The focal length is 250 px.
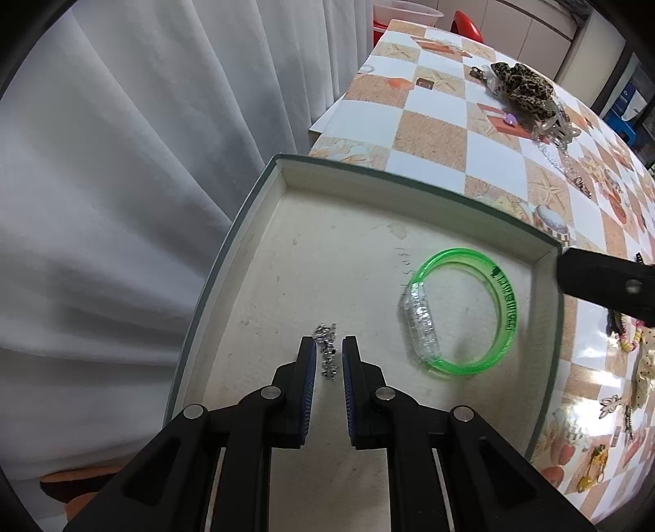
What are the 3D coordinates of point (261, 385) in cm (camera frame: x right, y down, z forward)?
(-4.2, 6.6, 14.3)

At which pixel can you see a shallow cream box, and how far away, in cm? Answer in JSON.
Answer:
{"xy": [283, 229], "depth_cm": 17.2}

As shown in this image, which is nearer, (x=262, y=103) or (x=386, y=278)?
(x=386, y=278)

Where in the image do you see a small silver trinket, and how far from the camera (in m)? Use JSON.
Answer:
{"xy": [326, 348], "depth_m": 0.144}

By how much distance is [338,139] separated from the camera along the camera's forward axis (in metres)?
0.196

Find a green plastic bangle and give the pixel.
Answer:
(463, 311)

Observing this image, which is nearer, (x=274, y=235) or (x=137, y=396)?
(x=274, y=235)

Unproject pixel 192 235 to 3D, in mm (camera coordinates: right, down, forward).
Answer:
(-272, -88, 445)

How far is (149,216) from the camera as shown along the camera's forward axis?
0.330m

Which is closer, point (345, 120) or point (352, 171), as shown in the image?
point (352, 171)

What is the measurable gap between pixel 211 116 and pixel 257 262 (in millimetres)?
323

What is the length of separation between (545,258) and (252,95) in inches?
19.58

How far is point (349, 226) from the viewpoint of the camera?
6.53 inches

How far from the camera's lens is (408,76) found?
22.0 centimetres

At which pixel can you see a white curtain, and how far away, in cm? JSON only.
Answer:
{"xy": [123, 184], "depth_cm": 24.9}

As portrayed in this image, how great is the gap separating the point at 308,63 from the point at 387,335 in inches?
27.02

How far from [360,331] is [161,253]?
1.412 feet

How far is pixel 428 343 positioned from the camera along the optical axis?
13.5 centimetres

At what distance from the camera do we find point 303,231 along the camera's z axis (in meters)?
0.169

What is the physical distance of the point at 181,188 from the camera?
338 millimetres

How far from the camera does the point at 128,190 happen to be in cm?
26.4
